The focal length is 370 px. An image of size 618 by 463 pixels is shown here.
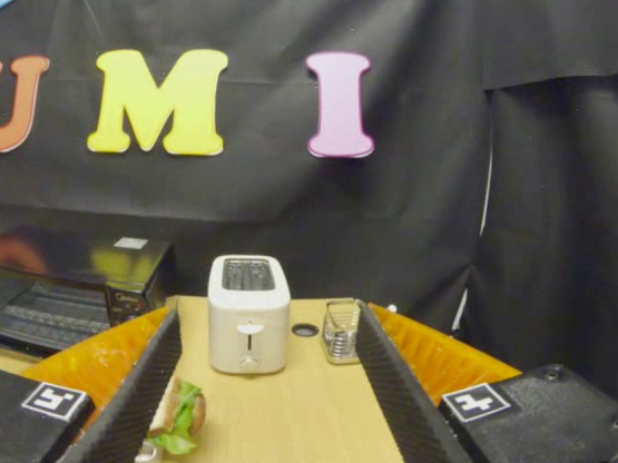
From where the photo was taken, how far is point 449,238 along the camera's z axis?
3.186 ft

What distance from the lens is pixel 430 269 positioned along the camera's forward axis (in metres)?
0.996

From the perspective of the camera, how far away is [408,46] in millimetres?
806

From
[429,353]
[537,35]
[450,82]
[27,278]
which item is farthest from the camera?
[450,82]

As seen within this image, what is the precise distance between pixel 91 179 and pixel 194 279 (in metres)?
0.396

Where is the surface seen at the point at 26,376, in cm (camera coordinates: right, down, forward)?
(-7.9, 5.5, 7.2)

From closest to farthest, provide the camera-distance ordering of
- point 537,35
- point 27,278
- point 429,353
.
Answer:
point 429,353 → point 27,278 → point 537,35

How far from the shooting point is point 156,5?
688 millimetres

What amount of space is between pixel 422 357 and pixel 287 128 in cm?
79.5

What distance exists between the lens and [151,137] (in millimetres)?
780

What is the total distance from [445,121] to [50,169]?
42.44 inches

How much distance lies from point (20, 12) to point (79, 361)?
1.137 metres

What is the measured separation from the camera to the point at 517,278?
82.1cm

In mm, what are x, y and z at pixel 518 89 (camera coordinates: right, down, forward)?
(561, -377, 736)

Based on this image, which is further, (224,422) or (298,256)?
(298,256)

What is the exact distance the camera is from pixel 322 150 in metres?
0.850

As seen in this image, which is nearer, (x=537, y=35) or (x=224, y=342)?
(x=224, y=342)

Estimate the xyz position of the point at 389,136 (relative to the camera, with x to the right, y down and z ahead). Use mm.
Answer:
(215, -272, 882)

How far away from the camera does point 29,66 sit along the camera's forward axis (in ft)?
2.074

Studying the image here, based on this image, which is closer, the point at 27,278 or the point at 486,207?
the point at 27,278

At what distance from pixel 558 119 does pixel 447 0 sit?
54.0 cm

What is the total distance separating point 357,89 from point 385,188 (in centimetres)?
29.7

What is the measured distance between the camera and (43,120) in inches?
27.38
